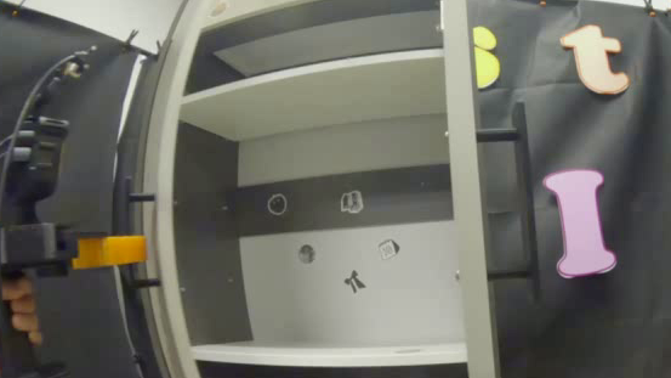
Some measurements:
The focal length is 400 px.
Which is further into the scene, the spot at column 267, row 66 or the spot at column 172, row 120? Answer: the spot at column 267, row 66
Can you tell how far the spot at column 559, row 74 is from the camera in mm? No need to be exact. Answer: 946 mm
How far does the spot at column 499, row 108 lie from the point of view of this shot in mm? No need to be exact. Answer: 982 mm
